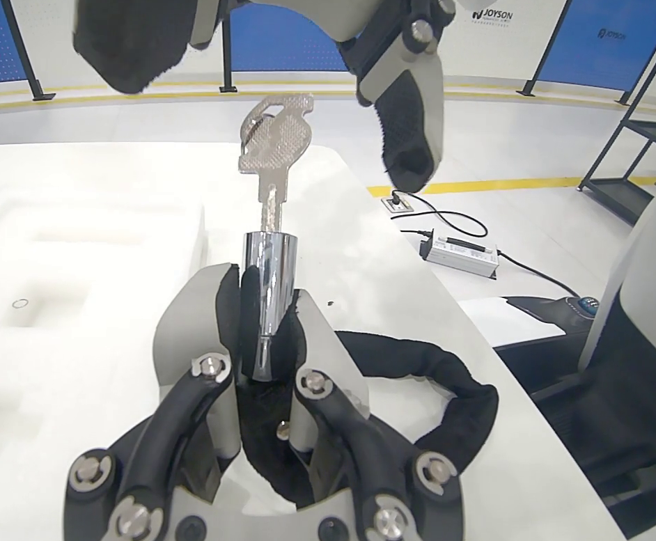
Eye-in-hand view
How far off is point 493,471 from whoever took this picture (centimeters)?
The camera is 22.3 centimeters from point 493,471.
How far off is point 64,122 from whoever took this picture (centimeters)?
The camera is 190.0 centimeters from point 64,122.
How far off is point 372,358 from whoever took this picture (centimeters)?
The camera is 25.0 centimeters from point 372,358.
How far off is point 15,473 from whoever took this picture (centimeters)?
The camera is 12.4 centimeters from point 15,473.
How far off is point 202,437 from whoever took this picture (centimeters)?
The camera is 7.6 centimeters from point 202,437.
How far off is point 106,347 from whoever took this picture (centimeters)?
The camera is 18.8 centimeters from point 106,347.
